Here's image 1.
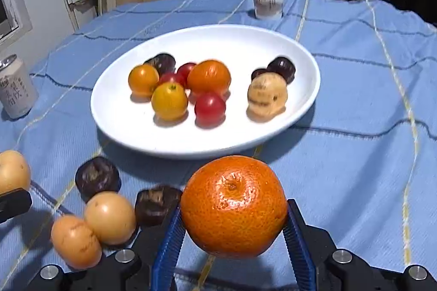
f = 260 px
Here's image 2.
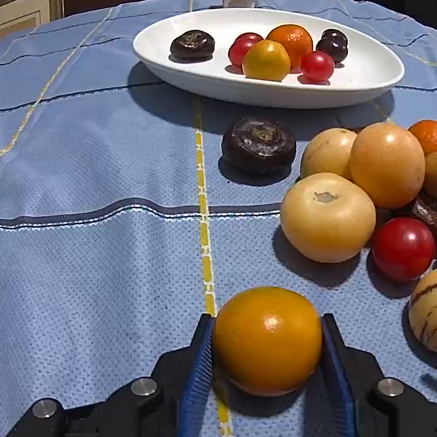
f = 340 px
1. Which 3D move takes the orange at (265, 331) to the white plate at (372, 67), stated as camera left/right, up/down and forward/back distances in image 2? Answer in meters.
right: 0.110, up: 0.205, forward: 0.204
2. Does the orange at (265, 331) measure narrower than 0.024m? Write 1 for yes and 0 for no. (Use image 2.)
0
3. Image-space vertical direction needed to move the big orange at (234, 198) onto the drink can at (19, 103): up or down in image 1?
up
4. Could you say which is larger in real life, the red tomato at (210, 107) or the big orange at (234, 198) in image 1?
big orange
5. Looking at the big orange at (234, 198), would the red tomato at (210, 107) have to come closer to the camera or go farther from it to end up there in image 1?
closer
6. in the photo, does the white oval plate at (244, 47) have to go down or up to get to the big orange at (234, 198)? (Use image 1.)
down
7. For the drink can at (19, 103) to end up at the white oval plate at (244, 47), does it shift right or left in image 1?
right
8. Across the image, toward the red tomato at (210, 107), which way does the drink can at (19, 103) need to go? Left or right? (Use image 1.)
right
